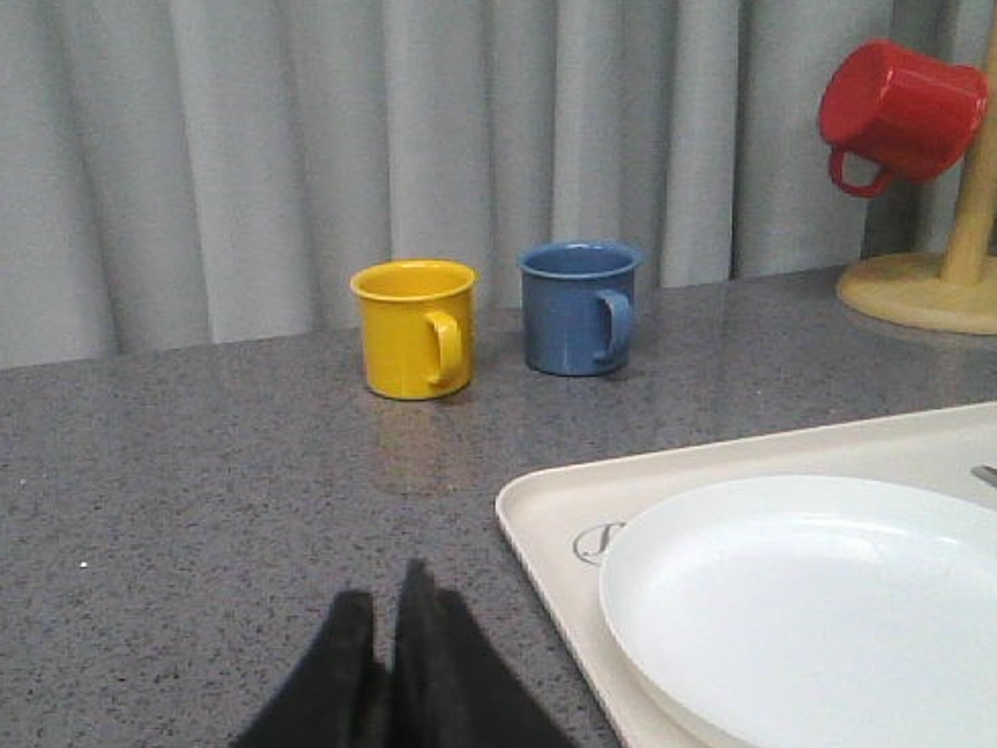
- how far is it the wooden mug stand at (x=965, y=290) to the red mug at (x=906, y=111)
- 0.152 metres.
- Quick one: depth of the round white plate?
- 0.379 metres.
- What depth would a depth sensor at the camera report for the wooden mug stand?
- 0.697 metres.
- For a two-finger grasp, how wide is the red mug?
- 0.093 metres.
